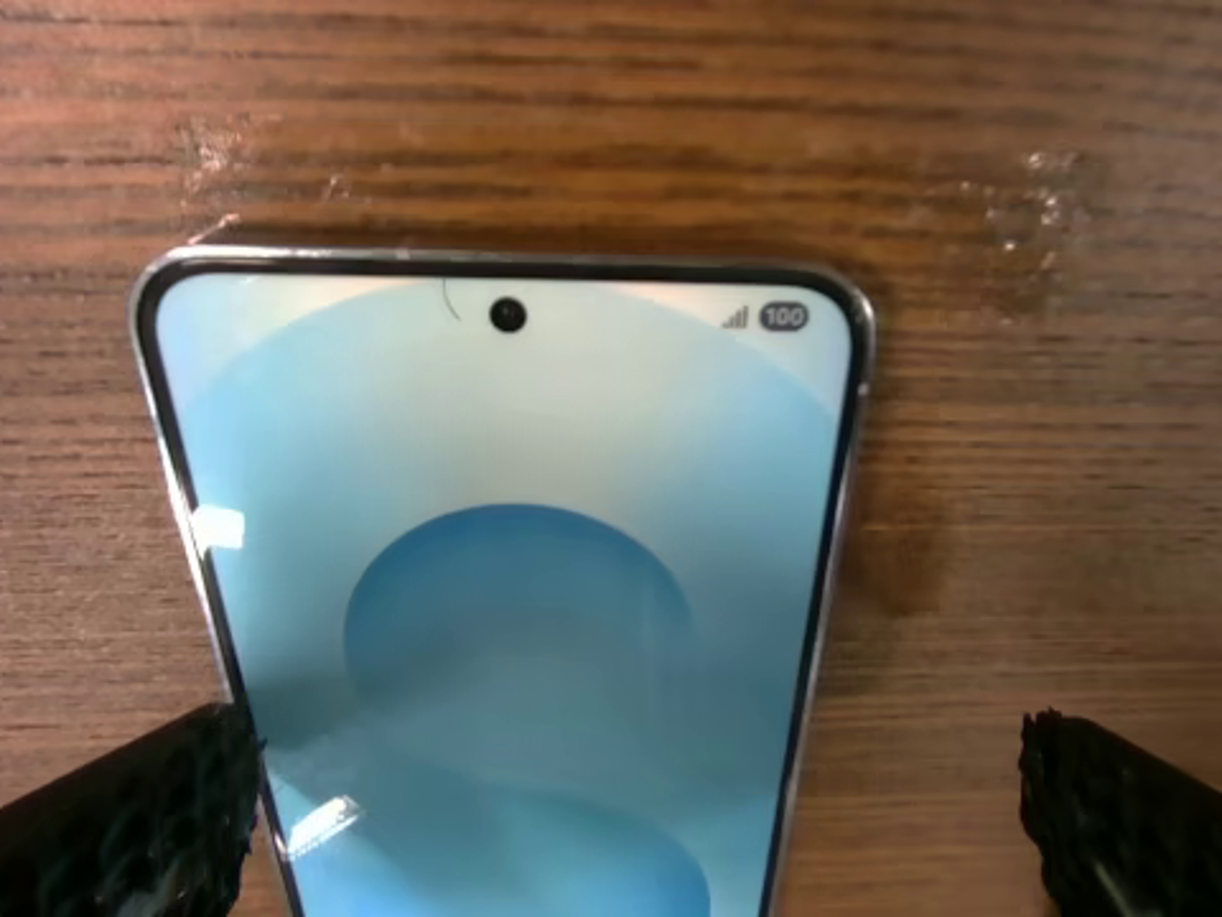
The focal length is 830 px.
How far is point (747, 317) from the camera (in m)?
0.080
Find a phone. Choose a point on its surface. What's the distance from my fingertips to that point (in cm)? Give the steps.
Where the fingertips would meet: pixel (647, 753), depth ≈ 9.5 cm
Phone: pixel (510, 449), depth ≈ 8.6 cm
Forward = object depth - fingertip depth = 8.6 - 9.5 = -0.9 cm
Right of the fingertips ≈ -1.4 cm
Down from the fingertips ≈ -3.5 cm
Distance = √(forward² + right² + down²) = √((-0.9)² + (-1.4)² + (-3.5)²) = 3.9 cm
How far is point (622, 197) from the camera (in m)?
0.082
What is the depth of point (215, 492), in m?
0.086
